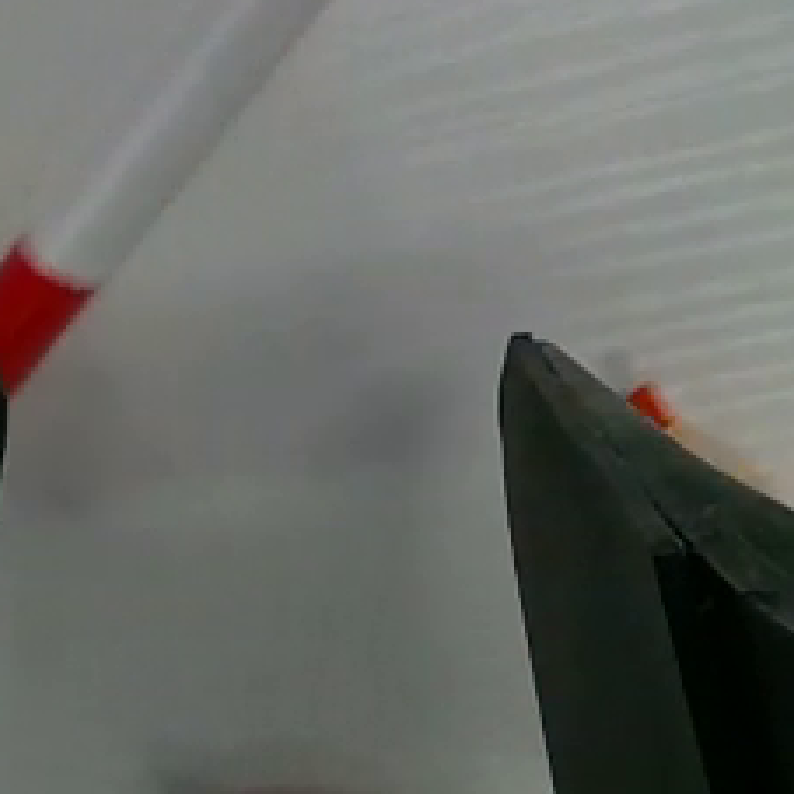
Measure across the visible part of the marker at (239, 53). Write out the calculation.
Real size ≈ 1.3 cm
Opposite edges: (194, 18), (269, 76)
Apparent size = √((269 − 194)² + (76 − 18)²) = 95 px
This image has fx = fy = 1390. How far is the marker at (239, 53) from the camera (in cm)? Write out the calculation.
Depth = focal length × real size ÷ apparent size = 1390 × 1.3 ÷ 95 = 19.0 cm
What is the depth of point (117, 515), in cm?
19.6
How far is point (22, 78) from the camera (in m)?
0.192
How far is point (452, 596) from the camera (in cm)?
19.3
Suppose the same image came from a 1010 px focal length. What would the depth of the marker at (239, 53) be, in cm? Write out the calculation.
Depth = focal length × real size ÷ apparent size = 1010 × 1.3 ÷ 95 = 13.8 cm
